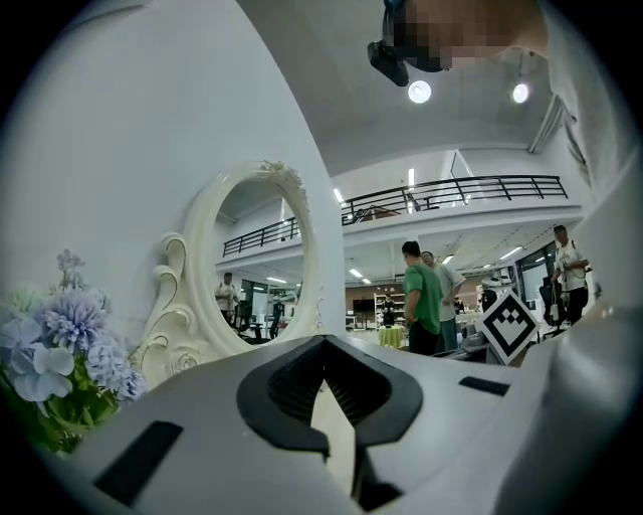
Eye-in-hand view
**Question:** How far does the camera sit from the spot at pixel [344, 183]?
(A) 465.0 cm
(B) 263.5 cm
**Answer:** A

**Question:** How far does the camera sit from the spot at pixel [307, 156]?
(A) 159.2 cm
(B) 89.4 cm
**Answer:** B

**Question:** How far does the camera sit from the spot at pixel [191, 273]?
(A) 93.2 cm
(B) 46.5 cm
(C) 23.3 cm
(D) 186.5 cm
**Answer:** C

**Question:** How far does the camera sit from the spot at pixel [451, 190]?
(A) 182.3 cm
(B) 279.0 cm
**Answer:** B

**Question:** How far does the camera sit from the spot at pixel [316, 270]?
(A) 40.7 cm
(B) 69.9 cm
**Answer:** B

**Question:** How far does the camera sit from the spot at pixel [299, 344]?
(A) 6.7 cm
(B) 9.4 cm
**Answer:** B

**Question:** Tell me the distance between the camera and the spot at pixel [412, 197].
(A) 311.3 cm
(B) 663.7 cm
**Answer:** A

